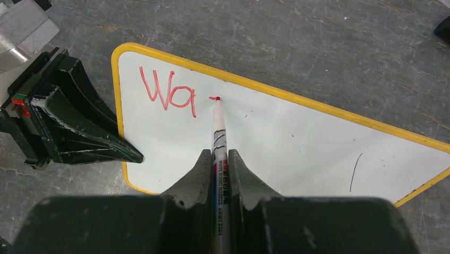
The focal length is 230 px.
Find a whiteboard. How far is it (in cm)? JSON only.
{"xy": [300, 140], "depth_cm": 20.3}
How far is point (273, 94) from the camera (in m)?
0.18
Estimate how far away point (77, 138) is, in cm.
22.6
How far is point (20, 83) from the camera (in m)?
0.17
